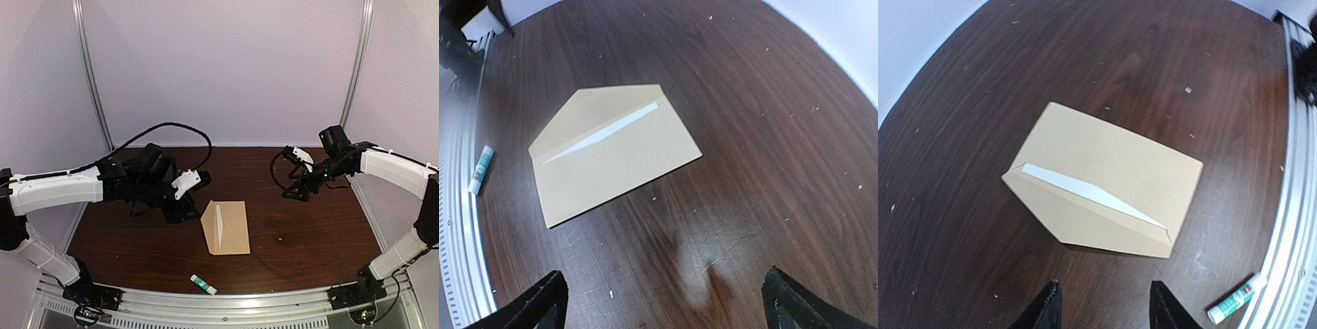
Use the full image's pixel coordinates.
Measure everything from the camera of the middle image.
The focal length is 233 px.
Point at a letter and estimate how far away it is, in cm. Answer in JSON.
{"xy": [603, 134], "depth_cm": 31.4}
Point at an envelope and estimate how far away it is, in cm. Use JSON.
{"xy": [624, 168], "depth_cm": 29.1}
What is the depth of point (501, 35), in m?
0.504
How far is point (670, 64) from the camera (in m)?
0.359
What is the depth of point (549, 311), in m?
0.076
